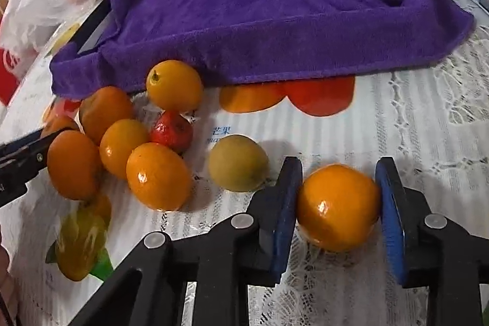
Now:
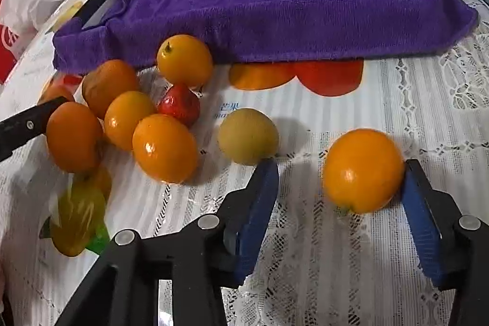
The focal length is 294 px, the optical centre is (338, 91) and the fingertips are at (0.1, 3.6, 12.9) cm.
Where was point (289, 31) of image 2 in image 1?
[278, 50]
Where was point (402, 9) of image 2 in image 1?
[393, 21]
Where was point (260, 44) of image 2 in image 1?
[250, 65]
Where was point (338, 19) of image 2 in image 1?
[327, 35]
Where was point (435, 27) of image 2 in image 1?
[428, 38]
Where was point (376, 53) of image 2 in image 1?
[368, 68]
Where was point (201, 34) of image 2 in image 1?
[189, 57]
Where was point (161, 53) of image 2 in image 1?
[149, 80]
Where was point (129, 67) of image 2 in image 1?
[123, 93]
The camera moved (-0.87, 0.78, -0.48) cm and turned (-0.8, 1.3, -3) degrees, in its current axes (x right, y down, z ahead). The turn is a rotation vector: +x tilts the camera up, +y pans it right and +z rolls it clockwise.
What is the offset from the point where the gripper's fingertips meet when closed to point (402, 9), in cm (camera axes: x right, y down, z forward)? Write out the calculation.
Match in image 1: (393, 21)
Lens distortion: too large to triangulate
Estimated depth ~ 15.0 cm
Right of the camera ~ 3.4 cm
Down from the camera ~ -4.4 cm
From the fingertips = (right, down, depth) - fingertips = (3.4, -4.4, 15.0) - (0.1, 3.6, 12.9) = (3.3, -8.0, 2.1) cm
Between the fingers? no
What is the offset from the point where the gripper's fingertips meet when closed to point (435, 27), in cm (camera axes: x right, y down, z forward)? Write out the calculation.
Match in image 1: (428, 38)
Lens distortion: too large to triangulate
Estimated depth ~ 15.7 cm
Right of the camera ~ 5.5 cm
Down from the camera ~ -3.6 cm
From the fingertips = (right, down, depth) - fingertips = (5.5, -3.6, 15.7) - (0.1, 3.6, 12.9) = (5.4, -7.2, 2.8) cm
Between the fingers? no
